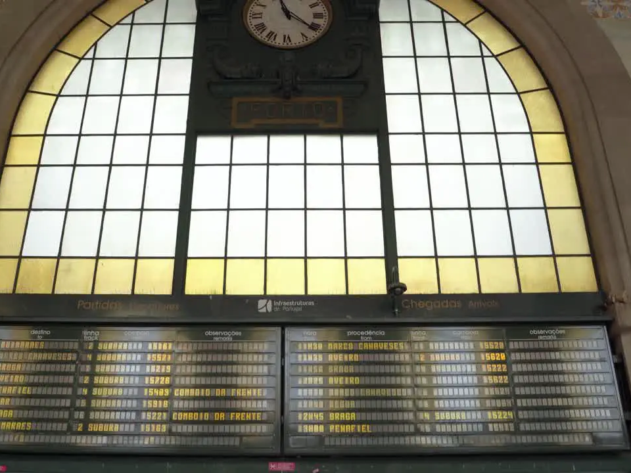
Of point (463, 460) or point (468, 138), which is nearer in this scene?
point (463, 460)

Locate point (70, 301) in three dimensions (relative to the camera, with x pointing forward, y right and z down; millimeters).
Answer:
(7236, -2670, 711)

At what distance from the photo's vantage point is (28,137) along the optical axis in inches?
328

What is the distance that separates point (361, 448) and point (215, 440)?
1.41 metres

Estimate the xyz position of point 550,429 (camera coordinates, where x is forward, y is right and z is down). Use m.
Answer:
(6.65, 2.29, 1.88)

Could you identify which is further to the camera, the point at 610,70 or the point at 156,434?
the point at 610,70

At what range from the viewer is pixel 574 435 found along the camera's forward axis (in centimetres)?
664

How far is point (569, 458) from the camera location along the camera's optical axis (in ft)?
21.9

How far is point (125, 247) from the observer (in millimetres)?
7637

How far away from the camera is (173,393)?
6.67m

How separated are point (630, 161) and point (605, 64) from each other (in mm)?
1438

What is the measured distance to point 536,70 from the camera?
350 inches

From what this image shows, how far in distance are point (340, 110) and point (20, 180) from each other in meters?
4.02

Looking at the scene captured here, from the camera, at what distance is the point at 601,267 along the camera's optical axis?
7620mm

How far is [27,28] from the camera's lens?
28.4 feet

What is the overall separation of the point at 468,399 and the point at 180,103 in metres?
4.97

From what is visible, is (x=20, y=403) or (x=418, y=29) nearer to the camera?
(x=20, y=403)

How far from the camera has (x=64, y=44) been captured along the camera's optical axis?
8.93 metres

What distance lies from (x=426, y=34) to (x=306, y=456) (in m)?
5.74

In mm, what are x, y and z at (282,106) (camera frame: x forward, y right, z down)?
(8498, -412, -1639)

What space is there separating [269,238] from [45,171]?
2.92 metres
